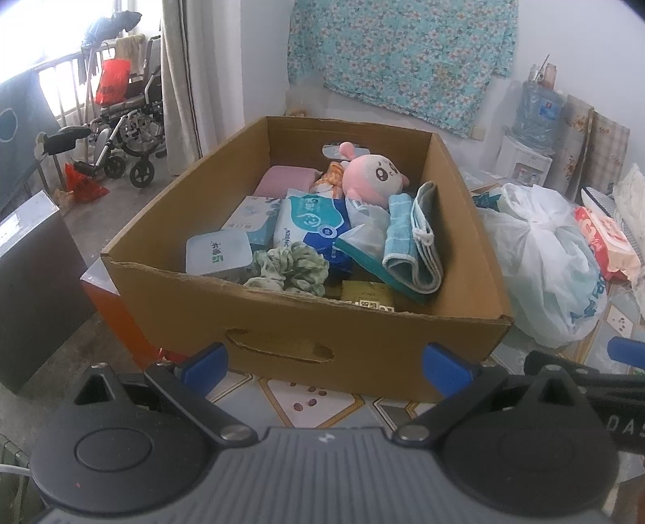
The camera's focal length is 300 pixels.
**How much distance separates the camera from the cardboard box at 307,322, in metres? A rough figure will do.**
roughly 0.19 m

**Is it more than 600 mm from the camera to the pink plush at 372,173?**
no

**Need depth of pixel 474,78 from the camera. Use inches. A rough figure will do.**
roughly 54 in

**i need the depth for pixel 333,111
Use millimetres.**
roughly 1795 mm

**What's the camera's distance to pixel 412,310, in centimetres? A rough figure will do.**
roughly 31 cm

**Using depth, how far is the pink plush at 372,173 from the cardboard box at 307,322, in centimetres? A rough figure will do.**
roughly 29 cm

